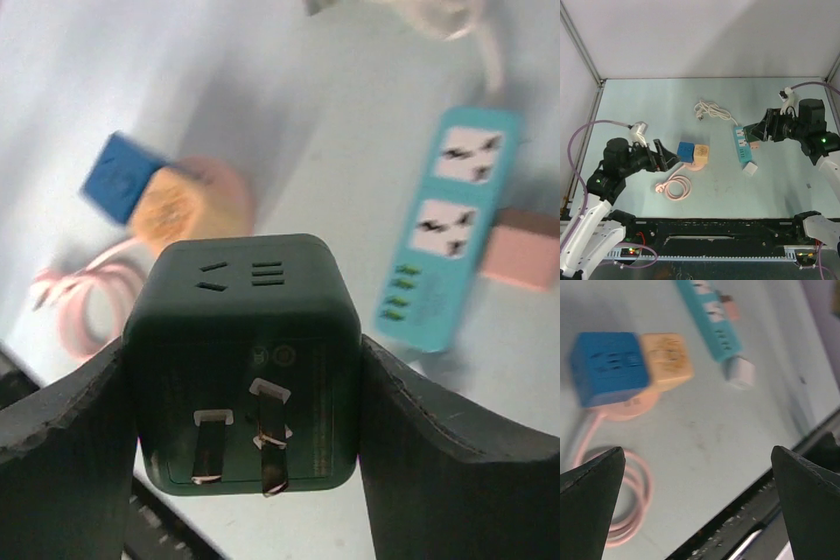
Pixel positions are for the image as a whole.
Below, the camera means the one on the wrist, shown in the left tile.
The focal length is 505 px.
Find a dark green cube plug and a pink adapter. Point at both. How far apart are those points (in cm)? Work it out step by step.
Dark green cube plug: pixel (241, 298), depth ≈ 11.7 cm
Pink adapter: pixel (523, 248), depth ≈ 29.9 cm
Difference in the image plane ≈ 16.8 cm
Depth difference = 29.9 - 11.7 = 18.2 cm
Total distance = sqrt(difference in the image plane^2 + depth difference^2) = sqrt(16.8^2 + 18.2^2) = 24.8 cm
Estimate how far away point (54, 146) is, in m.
0.576
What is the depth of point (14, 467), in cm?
6.7
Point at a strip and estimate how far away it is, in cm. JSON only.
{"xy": [450, 223], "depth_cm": 31.8}
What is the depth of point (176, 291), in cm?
12.3
